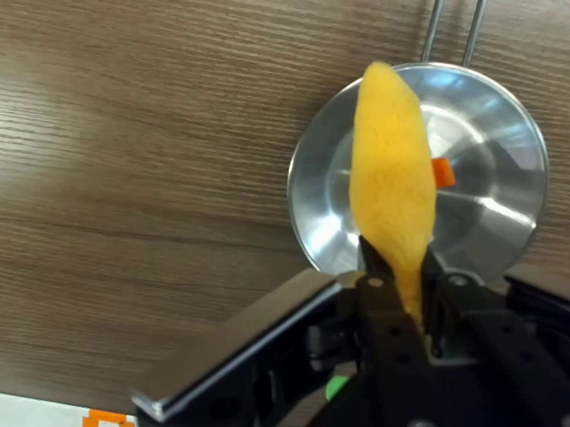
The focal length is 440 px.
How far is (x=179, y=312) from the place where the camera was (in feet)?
1.034

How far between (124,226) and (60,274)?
0.209ft

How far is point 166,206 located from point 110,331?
0.111 metres

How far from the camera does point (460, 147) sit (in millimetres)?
236

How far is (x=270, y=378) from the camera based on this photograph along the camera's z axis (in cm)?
9.9

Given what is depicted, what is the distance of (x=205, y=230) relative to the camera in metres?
0.291

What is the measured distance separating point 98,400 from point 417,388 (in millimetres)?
344

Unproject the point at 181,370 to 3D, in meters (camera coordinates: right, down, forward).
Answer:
(-0.022, 0.033, 0.094)

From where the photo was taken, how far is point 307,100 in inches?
9.93

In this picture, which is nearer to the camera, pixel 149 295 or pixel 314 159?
pixel 314 159

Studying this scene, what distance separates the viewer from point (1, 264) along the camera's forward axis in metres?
0.324

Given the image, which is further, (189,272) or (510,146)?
(189,272)

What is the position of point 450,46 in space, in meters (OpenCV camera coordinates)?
(0.090, -0.091, 0.231)

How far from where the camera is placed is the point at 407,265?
5.54 inches

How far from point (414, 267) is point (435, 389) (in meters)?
0.070

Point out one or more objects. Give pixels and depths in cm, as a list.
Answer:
- pan (487,228): 23.9 cm

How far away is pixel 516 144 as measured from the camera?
0.715ft

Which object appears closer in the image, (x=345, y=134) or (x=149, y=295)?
(x=345, y=134)
